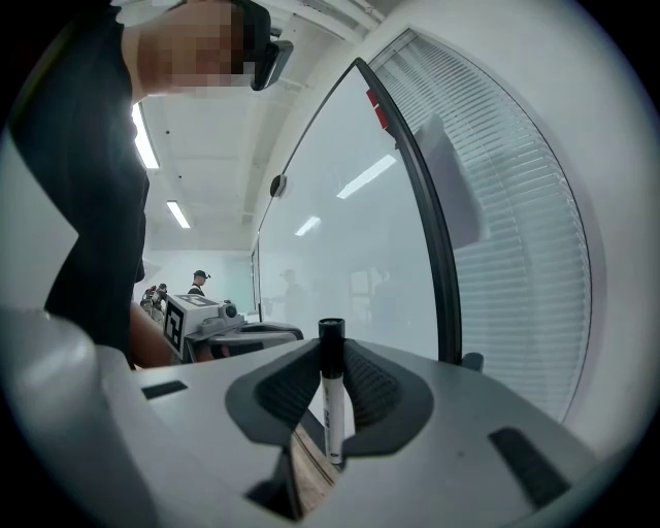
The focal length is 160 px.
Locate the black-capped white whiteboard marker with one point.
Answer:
(333, 413)

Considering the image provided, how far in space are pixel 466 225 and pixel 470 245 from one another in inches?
0.78

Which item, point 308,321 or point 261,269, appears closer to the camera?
point 308,321

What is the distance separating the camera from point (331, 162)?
301 millimetres

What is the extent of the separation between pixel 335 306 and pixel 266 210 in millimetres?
898

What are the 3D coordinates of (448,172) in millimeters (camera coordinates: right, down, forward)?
(120, -95, 127)

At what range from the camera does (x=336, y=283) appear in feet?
0.94

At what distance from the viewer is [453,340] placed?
11.4 centimetres

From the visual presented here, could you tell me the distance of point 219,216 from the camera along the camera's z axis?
3758 mm

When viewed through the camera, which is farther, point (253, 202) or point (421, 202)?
point (253, 202)

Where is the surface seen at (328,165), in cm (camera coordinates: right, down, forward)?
(-0.9, -21.7, 31.2)

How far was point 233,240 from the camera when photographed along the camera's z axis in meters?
4.47

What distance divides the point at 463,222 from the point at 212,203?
4609mm

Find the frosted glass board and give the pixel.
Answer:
(340, 237)

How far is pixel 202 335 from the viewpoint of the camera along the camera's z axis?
141 millimetres

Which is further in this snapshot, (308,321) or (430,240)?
(308,321)

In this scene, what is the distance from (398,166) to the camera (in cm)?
16.7

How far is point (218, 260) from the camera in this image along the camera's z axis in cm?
425.0

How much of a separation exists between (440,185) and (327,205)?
8.74 inches
